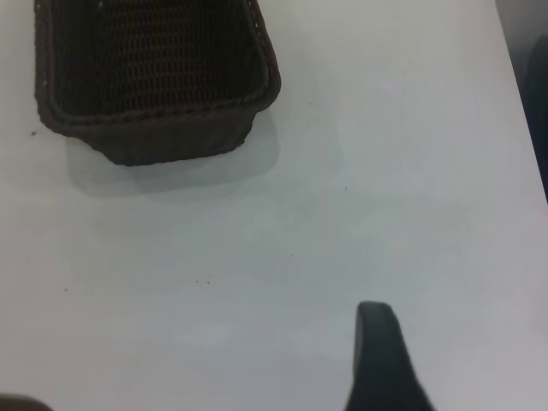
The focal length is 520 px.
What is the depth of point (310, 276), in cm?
46.4
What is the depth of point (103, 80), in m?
0.55
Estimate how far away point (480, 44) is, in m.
0.64
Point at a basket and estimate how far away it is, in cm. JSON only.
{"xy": [153, 78], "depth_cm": 55.7}
